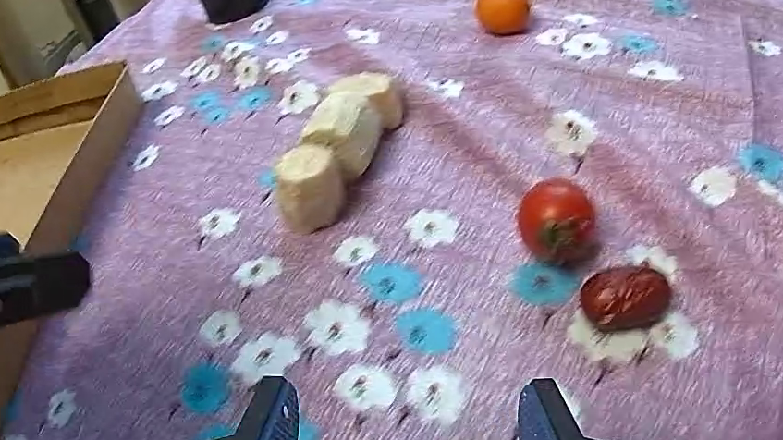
Operator: To move the wrinkled red date away from the middle of the image, do I slide it left or right?
Robot: right
Operator: To slide the wrinkled red date to the horizontal centre of the photo, which way should it move, left or right?
Robot: left
